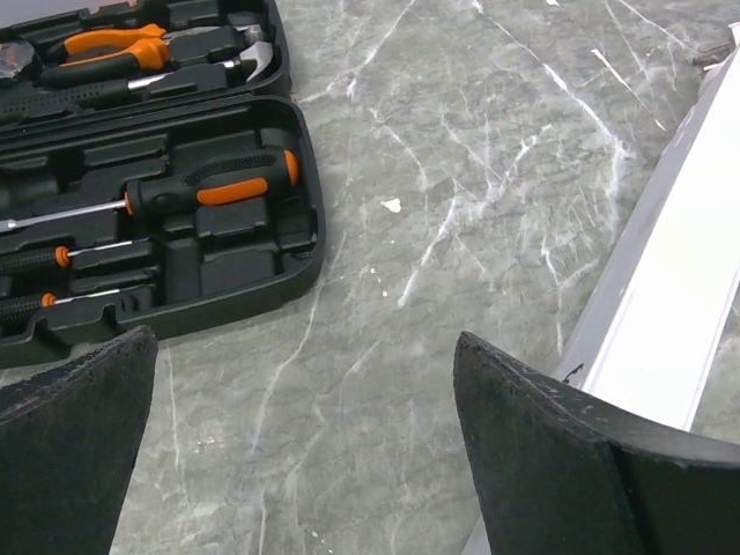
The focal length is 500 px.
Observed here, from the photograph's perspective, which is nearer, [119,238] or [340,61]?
[119,238]

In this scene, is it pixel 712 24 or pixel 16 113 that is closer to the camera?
pixel 16 113

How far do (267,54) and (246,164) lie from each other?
0.122 m

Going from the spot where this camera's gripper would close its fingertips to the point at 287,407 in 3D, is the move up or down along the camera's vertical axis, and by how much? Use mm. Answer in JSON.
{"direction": "down", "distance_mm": 43}

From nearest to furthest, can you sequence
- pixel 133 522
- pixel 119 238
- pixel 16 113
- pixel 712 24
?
pixel 133 522, pixel 119 238, pixel 16 113, pixel 712 24

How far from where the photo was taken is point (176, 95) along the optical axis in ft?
1.024

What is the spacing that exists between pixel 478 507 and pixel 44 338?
0.212m

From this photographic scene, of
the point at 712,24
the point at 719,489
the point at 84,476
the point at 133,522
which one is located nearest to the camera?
the point at 719,489

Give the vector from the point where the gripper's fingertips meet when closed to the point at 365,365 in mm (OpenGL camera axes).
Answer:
(17, -25, -97)

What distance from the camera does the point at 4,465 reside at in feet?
0.240

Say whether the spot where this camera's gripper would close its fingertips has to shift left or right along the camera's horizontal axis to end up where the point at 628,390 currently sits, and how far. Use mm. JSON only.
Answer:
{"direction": "right", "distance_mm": 96}

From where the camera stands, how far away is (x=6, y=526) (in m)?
0.074

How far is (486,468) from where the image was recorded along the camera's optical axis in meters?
0.120

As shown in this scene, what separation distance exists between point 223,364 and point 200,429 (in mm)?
33

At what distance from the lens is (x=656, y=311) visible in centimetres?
17.0

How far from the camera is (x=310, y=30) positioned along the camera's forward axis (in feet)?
1.340

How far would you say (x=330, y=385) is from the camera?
0.785 ft

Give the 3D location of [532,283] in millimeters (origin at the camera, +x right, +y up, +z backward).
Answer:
(84, -3, -270)

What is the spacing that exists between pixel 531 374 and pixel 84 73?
0.376m

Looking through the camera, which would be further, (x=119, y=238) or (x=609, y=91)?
(x=609, y=91)

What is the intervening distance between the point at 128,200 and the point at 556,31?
336 millimetres

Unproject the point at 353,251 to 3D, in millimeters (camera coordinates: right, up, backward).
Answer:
(-10, 15, -283)

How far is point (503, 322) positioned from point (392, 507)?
0.344 feet

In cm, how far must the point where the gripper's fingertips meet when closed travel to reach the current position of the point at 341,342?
10.5

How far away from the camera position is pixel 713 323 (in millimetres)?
168

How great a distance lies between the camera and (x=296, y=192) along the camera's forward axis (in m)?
0.285

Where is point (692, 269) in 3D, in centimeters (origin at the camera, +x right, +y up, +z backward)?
(10.9, 0.2, -17.9)
